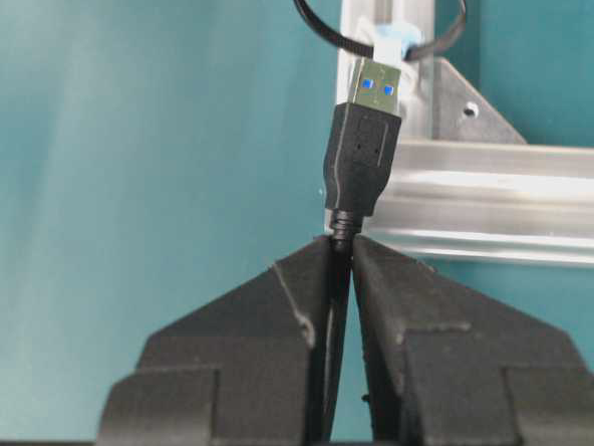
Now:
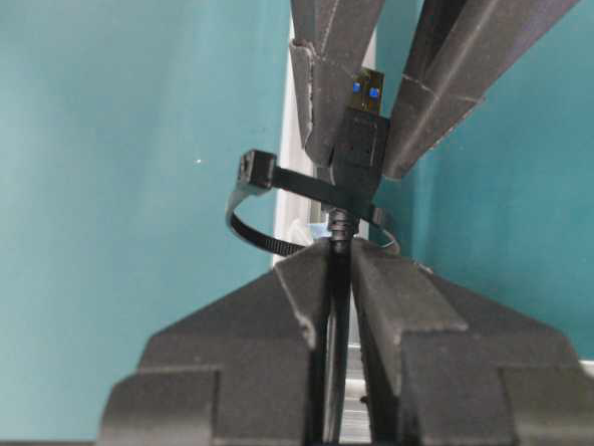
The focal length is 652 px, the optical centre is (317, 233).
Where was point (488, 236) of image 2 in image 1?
[558, 59]
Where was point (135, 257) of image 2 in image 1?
[209, 86]
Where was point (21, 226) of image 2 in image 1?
[103, 61]
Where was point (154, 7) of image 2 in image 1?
out of view
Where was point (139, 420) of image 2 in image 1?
on the gripper
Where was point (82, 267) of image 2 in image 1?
[160, 96]
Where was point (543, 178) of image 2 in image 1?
out of view
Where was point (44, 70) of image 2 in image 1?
out of view
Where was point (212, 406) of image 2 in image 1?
on the gripper
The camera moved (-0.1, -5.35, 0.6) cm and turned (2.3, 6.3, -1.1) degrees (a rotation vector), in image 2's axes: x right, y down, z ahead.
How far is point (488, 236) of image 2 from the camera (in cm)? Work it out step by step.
Same point in image 1: (558, 59)
Lens distortion: small
With the camera's turn undone = (558, 59) rotated by (-2.3, -6.3, 1.1) degrees = (480, 96)
Shift in y = 96 - 236 = -140 px
Pixels from centre = 96 - 233 = -137 px
Depth = (focal length * move down - pixels from centre * move ahead) / shift = (652 * (-5.35) - (-137) * 0.6) / (-140) = (-3488.2 - (-82.2)) / (-140) = -3406 / (-140) = 24.3 cm
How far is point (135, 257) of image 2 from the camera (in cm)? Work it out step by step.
Same point in image 1: (209, 86)
Lens distortion: small
With the camera's turn undone = (209, 86) rotated by (-2.3, -6.3, 1.1) degrees = (138, 107)
Shift in y = 107 - 257 = -150 px
Pixels from centre = 107 - 233 = -126 px
Depth = (focal length * move down - pixels from centre * move ahead) / shift = (652 * (-5.35) - (-126) * 0.6) / (-150) = (-3488.2 - (-75.6)) / (-150) = -3412.6 / (-150) = 22.8 cm
